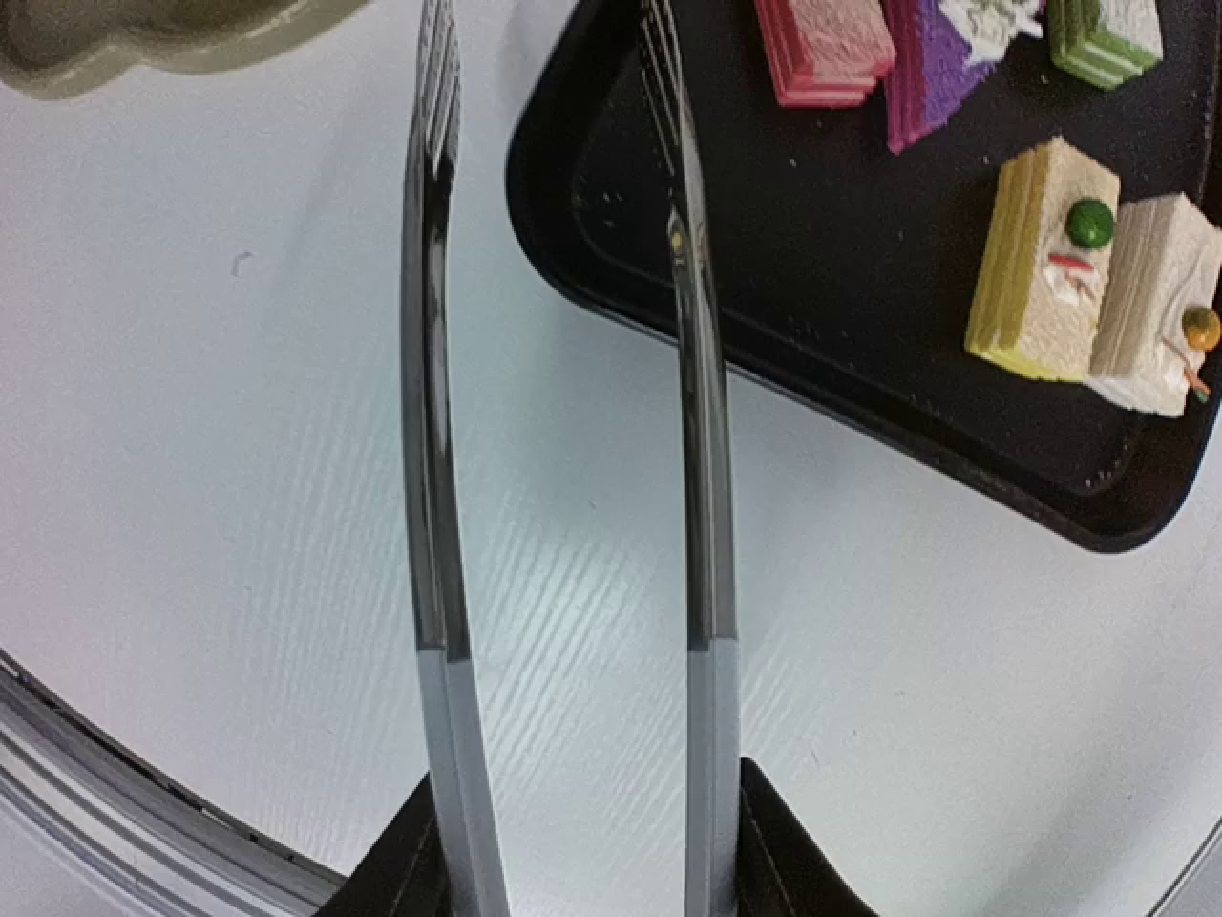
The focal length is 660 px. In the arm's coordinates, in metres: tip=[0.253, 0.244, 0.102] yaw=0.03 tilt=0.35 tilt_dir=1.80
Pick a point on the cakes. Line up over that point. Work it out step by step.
Cakes: at (1070, 268)
Going straight down, the gripper lands at: (618, 588)
Error right in the image ≈ 0.122 m
Error up in the image ≈ 0.094 m
Image right, in the arm's axes = (cos(yaw), sin(yaw)) = (cos(0.03), sin(0.03)) = (1.000, 0.030)
Image up, in the arm's axes = (-sin(yaw), cos(yaw)) = (-0.030, 1.000)
Move = error right × image right + error up × image up = 0.122 × (1.000, 0.030) + 0.094 × (-0.030, 1.000) = (0.119, 0.098) m
New position = tip + move = (0.253, 0.244) + (0.119, 0.098) = (0.372, 0.342) m
Length of the move = √(0.119² + 0.098²) = 0.154 m
Already lined up (within 0.02 m)? 0.154 ≥ 0.02, so no
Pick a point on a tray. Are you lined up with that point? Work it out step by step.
Tray: at (841, 287)
Going straight down, the gripper lands at: (618, 588)
Error right in the image ≈ 0.067 m
Error up in the image ≈ 0.090 m
Image right, in the arm's axes = (cos(yaw), sin(yaw)) = (cos(0.03), sin(0.03)) = (1.000, 0.030)
Image up, in the arm's axes = (-sin(yaw), cos(yaw)) = (-0.030, 1.000)
Move = error right × image right + error up × image up = 0.067 × (1.000, 0.030) + 0.090 × (-0.030, 1.000) = (0.064, 0.092) m
New position = tip + move = (0.253, 0.244) + (0.064, 0.092) = (0.317, 0.336) m
Length of the move = √(0.064² + 0.092²) = 0.112 m
Lined up (within 0.02 m)? 0.112 ≥ 0.02, so no
